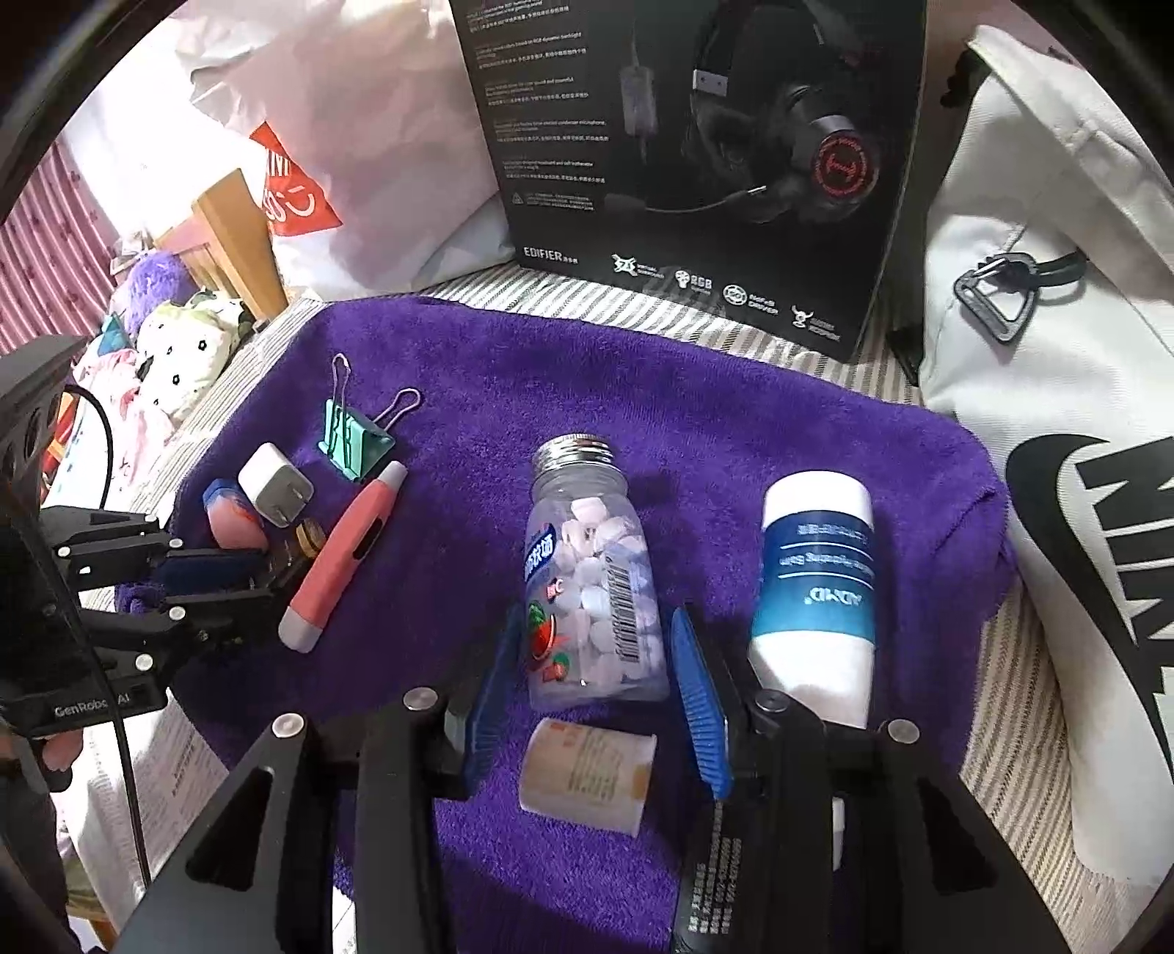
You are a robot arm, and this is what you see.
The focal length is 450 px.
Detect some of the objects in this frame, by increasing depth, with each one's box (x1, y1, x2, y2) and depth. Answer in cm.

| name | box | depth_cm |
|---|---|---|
| white blue tube | [748, 471, 875, 728] | 9.7 |
| small white cylindrical roll | [589, 619, 615, 655] | 10.7 |
| clear candy bottle | [523, 434, 668, 711] | 10.7 |
| small white cylindrical roll | [556, 608, 592, 649] | 10.9 |
| small white cylindrical roll | [642, 636, 664, 671] | 11.0 |
| small white cylindrical roll | [580, 586, 611, 619] | 11.1 |
| small white cylindrical roll | [555, 580, 581, 613] | 11.2 |
| small white cylindrical roll | [575, 556, 605, 588] | 11.6 |
| small white cylindrical roll | [553, 540, 579, 573] | 11.9 |
| small white cylindrical roll | [594, 517, 636, 553] | 12.4 |
| small white cylindrical roll | [570, 497, 608, 528] | 12.6 |
| pink pen-shaped device | [278, 461, 407, 653] | 16.1 |
| white charger | [238, 443, 314, 528] | 16.6 |
| green binder clip | [318, 353, 422, 481] | 17.8 |

